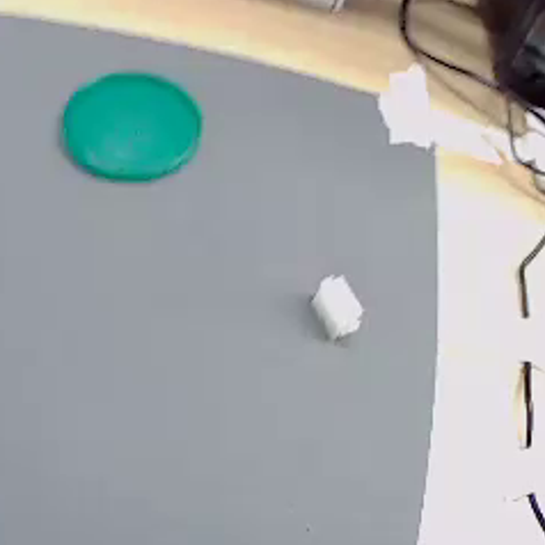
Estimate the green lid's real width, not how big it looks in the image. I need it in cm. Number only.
8.3
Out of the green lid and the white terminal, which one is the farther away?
green lid
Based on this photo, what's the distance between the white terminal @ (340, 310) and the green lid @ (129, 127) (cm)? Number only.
16.4
